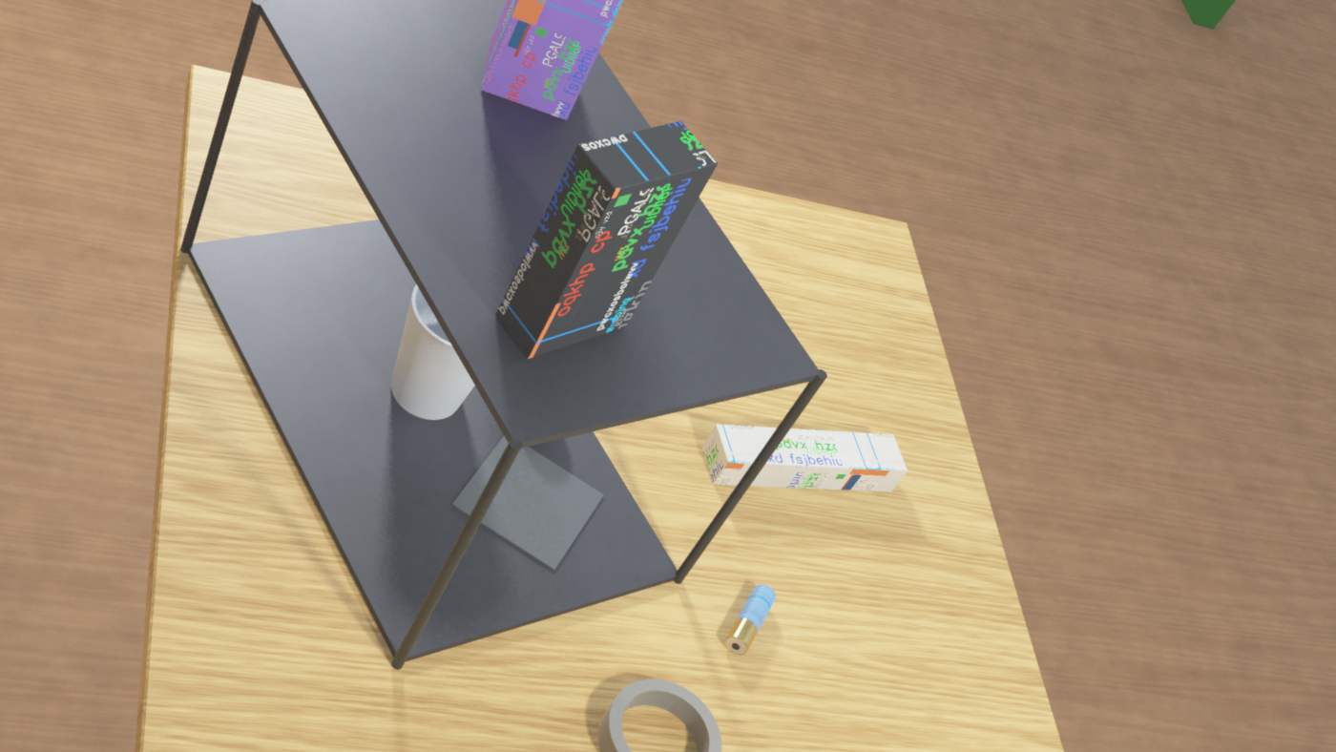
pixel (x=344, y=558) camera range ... 142cm.
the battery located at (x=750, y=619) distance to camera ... 152cm.
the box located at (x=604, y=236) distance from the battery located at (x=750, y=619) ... 48cm.
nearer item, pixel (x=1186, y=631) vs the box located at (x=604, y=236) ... The box located at (x=604, y=236).
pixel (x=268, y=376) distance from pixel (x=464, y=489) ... 19cm.
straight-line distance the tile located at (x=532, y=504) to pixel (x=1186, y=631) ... 178cm.
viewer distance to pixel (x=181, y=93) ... 285cm.
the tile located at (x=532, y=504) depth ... 152cm.
